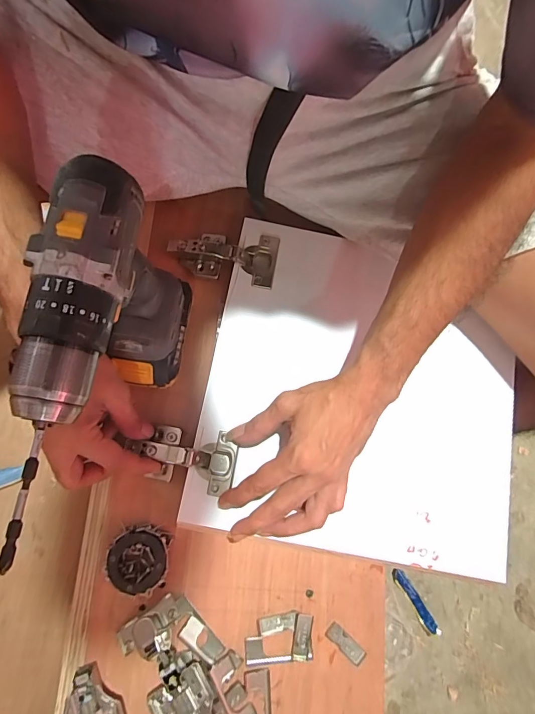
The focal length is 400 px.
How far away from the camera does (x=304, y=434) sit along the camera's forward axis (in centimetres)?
34.8

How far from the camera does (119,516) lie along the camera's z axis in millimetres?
396

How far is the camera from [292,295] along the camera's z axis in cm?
44.5

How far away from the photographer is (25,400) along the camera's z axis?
0.221 metres

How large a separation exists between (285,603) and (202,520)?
115mm

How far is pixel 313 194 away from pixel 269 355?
0.171 metres

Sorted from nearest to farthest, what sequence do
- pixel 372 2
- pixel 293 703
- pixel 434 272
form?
1. pixel 372 2
2. pixel 434 272
3. pixel 293 703

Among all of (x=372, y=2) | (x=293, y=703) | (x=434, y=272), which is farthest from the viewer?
(x=293, y=703)

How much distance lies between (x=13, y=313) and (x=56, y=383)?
0.432ft

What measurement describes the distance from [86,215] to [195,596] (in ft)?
1.141

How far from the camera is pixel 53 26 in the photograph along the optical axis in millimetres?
315

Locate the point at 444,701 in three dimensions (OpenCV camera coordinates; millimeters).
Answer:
(311, 603, 703)

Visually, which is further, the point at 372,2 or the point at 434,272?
the point at 434,272

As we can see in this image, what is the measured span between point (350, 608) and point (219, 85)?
0.485 m

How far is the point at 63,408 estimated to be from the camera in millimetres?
228

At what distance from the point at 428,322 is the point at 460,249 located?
0.203ft

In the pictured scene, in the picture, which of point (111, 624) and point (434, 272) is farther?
point (111, 624)

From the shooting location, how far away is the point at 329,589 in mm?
395

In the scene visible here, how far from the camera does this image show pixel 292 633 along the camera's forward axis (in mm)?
382

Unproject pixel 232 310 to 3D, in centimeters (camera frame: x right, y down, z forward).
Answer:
(-3.8, -5.1, 43.5)

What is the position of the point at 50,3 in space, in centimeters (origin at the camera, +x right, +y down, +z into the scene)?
(-17.2, -28.0, 31.8)

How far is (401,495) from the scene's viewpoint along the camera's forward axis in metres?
0.413

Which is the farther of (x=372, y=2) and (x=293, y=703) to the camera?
(x=293, y=703)
